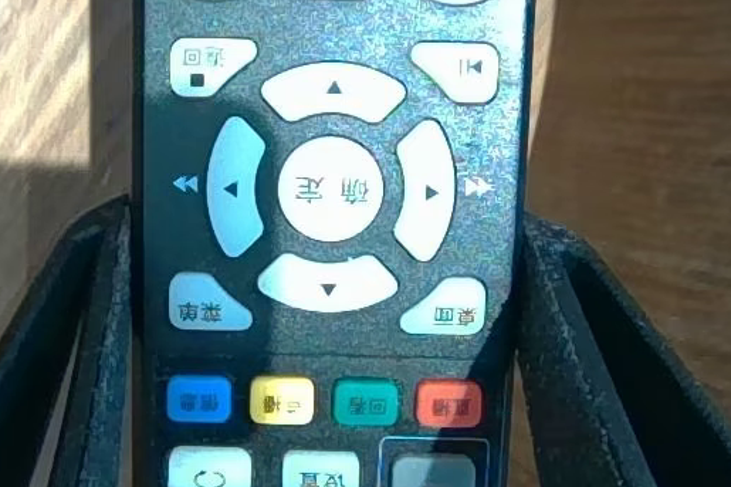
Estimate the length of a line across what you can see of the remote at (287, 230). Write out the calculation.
Real span ≈ 4.4 cm
Edge pixels: (135, 230), (517, 232)
Span in pixels = √((517 − 135)² + (232 − 230)²) = 382 px
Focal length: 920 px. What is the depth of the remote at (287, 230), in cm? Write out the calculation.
Depth = focal length × real span / span in pixels = 920 × 4.4 / 382 = 10.6 cm
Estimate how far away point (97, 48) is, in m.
0.177
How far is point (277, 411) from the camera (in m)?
0.109
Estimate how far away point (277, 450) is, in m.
0.109
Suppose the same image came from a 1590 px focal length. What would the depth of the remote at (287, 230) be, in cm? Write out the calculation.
Depth = focal length × real span / span in pixels = 1590 × 4.4 / 382 = 18.3 cm
